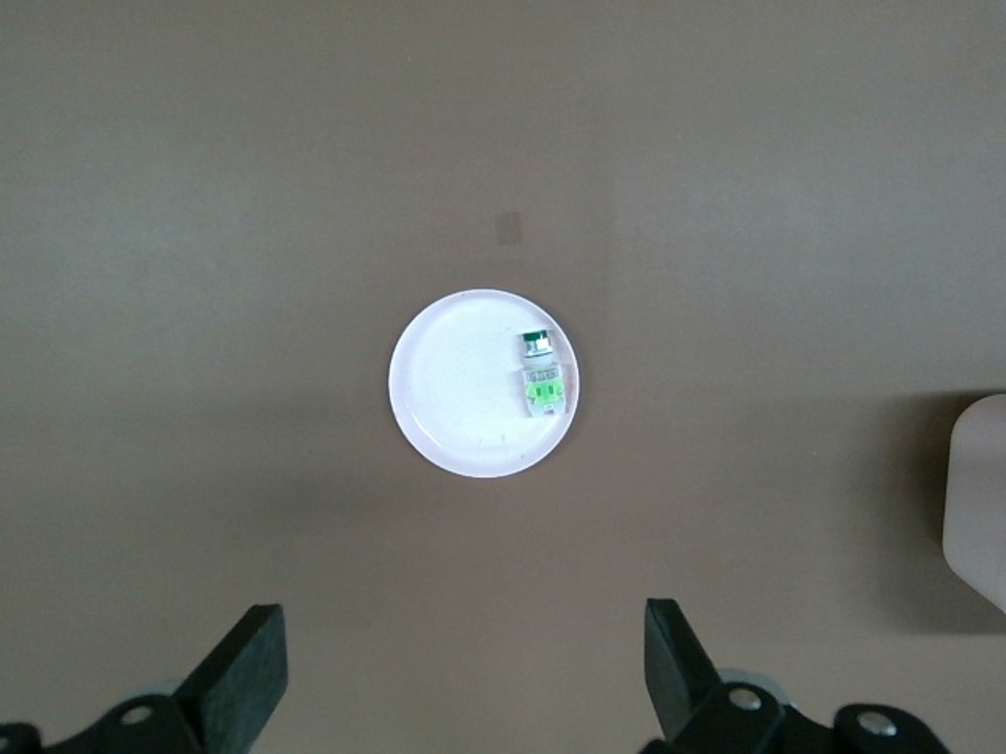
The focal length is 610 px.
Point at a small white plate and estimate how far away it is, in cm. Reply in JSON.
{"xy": [456, 384], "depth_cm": 60.6}
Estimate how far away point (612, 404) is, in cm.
60.6
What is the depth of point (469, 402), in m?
0.61
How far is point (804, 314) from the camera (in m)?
0.59
